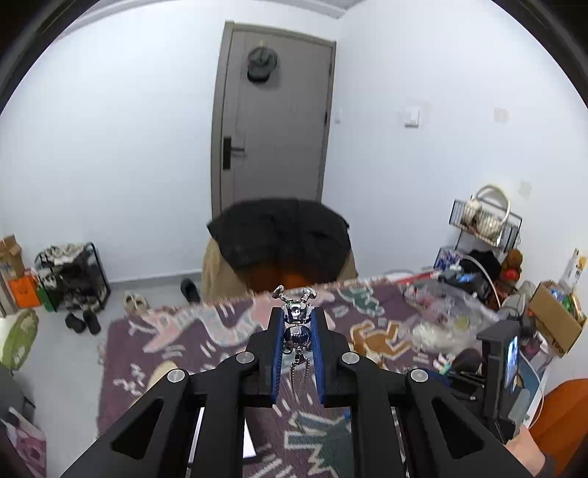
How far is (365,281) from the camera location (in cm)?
65.7

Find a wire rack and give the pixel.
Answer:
(485,220)

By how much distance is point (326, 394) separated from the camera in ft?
0.208

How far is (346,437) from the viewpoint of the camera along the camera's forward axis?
26.4 centimetres

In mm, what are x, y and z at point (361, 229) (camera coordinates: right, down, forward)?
(427, -173, 1424)

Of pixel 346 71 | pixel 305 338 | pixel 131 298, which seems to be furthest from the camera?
pixel 131 298

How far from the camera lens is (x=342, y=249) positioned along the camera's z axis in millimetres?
766

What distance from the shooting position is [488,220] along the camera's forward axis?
0.554 meters

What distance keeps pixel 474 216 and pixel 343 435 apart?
780 millimetres

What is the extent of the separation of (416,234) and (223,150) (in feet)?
4.308

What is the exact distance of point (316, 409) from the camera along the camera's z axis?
1.023ft

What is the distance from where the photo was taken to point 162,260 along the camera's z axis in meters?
1.572

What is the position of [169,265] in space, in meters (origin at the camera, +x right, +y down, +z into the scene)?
(-1.019, 0.079, 1.617)

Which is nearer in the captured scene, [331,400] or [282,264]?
[331,400]

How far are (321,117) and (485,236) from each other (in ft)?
4.777

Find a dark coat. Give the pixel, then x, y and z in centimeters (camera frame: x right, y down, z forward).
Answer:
(283, 239), at (-4.2, -5.4, 73.3)

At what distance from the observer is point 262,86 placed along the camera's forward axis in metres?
1.242

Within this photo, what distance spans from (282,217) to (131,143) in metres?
1.285

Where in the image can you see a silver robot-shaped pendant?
[296,323]

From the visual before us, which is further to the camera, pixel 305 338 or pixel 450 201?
pixel 450 201
